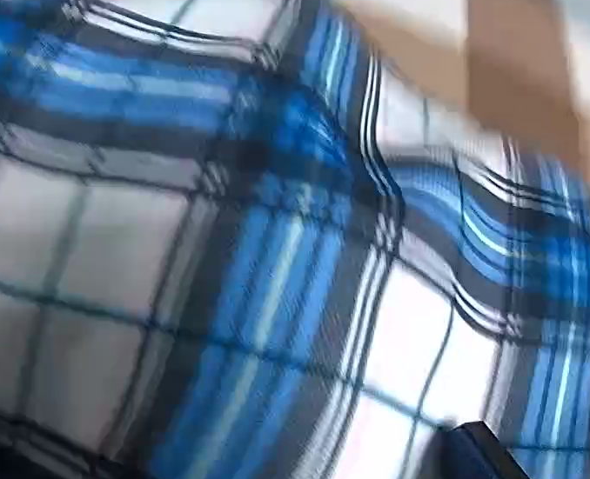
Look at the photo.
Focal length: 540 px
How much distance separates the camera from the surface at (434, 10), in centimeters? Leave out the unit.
23.9
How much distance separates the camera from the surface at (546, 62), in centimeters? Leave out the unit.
24.7
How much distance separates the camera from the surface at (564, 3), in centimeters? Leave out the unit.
27.8
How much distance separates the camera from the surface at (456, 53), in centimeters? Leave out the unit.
23.0
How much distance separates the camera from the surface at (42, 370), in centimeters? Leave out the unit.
10.0
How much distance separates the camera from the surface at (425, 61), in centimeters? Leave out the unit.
22.2
